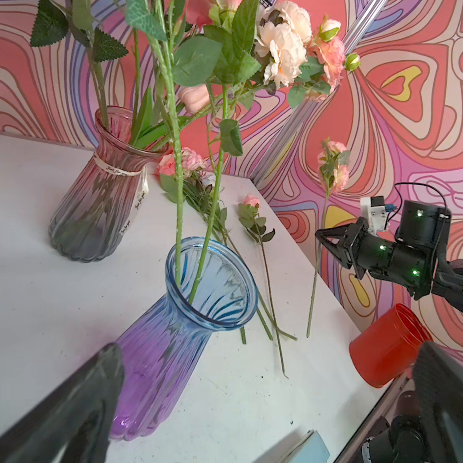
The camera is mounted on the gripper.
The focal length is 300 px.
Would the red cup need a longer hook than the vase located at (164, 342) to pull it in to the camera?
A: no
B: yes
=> B
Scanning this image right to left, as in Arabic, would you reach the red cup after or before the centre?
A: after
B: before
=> B
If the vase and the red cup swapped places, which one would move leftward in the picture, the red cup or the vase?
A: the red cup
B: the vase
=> A
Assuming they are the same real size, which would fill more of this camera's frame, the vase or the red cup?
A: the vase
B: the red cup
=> A
